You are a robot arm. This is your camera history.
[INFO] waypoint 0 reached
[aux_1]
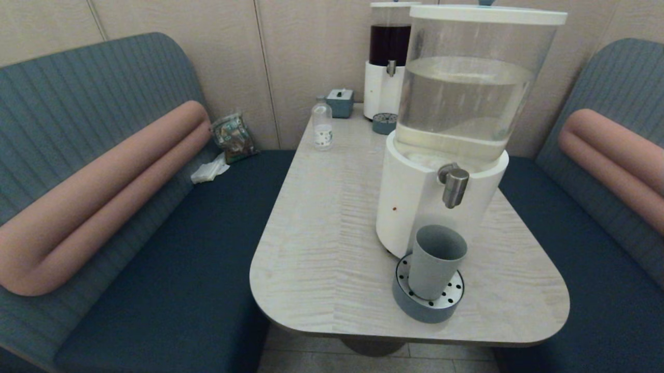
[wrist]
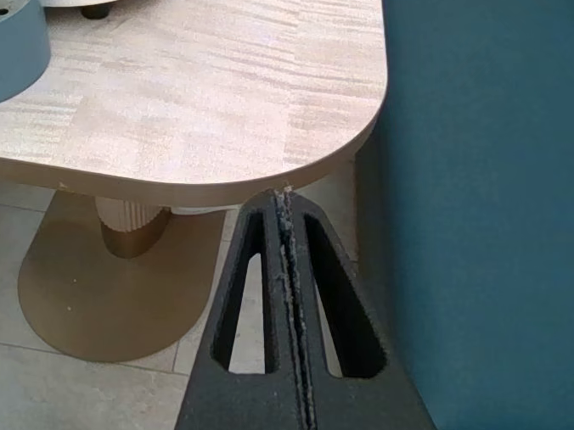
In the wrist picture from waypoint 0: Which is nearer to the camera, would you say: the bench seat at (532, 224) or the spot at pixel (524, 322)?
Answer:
spot at pixel (524, 322)
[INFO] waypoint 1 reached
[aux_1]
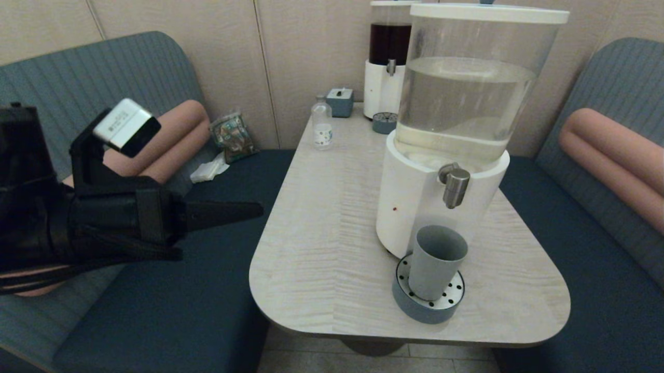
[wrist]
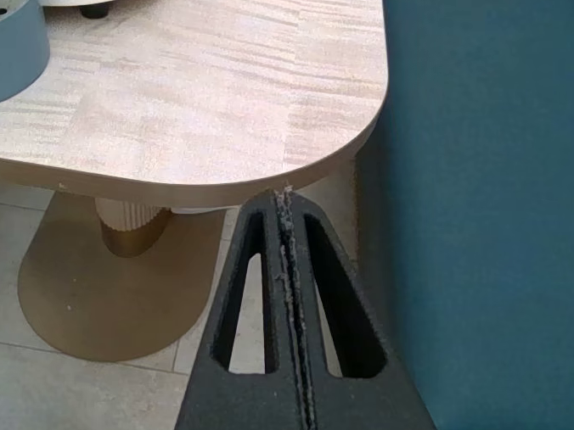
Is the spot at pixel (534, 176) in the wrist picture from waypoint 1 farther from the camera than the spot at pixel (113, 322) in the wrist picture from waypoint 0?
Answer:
no
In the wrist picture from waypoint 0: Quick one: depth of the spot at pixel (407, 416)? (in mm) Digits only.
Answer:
75
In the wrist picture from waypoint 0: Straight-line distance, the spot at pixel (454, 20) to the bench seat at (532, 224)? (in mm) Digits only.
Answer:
486
